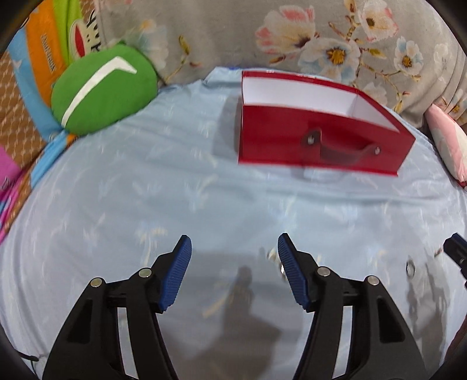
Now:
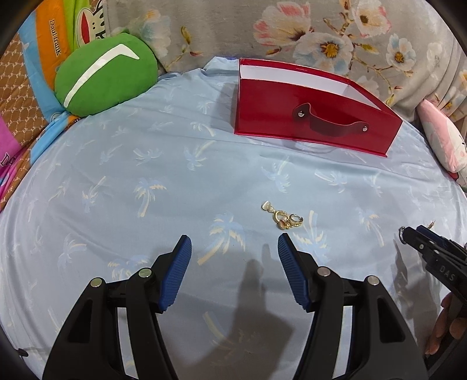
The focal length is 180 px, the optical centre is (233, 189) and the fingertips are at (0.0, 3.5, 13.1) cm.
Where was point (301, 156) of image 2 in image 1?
[311, 191]
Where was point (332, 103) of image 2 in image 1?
[343, 125]
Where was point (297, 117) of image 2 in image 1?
[307, 144]
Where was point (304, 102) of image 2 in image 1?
[314, 127]
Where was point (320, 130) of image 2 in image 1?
[330, 157]
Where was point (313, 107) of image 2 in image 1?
[324, 133]
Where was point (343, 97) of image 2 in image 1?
[357, 119]
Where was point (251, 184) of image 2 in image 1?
[257, 228]
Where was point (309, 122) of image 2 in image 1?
[319, 150]
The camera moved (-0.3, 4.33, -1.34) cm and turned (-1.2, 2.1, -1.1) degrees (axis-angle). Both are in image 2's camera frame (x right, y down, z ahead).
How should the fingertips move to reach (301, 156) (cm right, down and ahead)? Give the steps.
Same point in image 1: (311, 191)
Lens distortion: small
Without the rotation = (311, 191) rotated by (1.2, -2.1, 1.1) degrees = (303, 189)
Parallax in y = 189 − 156 = 33 px
Pixels from centre = 189 − 189 = 0 px
Depth = (focal length × move down − pixels from centre × move ahead) ÷ parallax = (180 × 4.33 − 0 × (-1.34)) ÷ 33 = (779.4 − 0) ÷ 33 = 779.4 ÷ 33 = 23.6 cm
Right of the camera ≈ 9.6 cm
Down from the camera ≈ -4.7 cm
Offset = (right, down, depth) − fingertips = (9.6, -4.7, 23.6) − (0.0, 3.5, 13.1) = (9.6, -8.2, 10.5) cm
Between the fingers? no
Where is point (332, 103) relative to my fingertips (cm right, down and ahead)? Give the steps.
Same point in image 1: (343, 125)
Lens distortion: too large to triangulate
Estimated depth ≈ 21.9 cm
Right of the camera ≈ 15.0 cm
Down from the camera ≈ -13.1 cm
Offset = (right, down, depth) − fingertips = (15.0, -13.1, 21.9) − (0.0, 3.5, 13.1) = (15.0, -16.6, 8.8) cm
Between the fingers? no
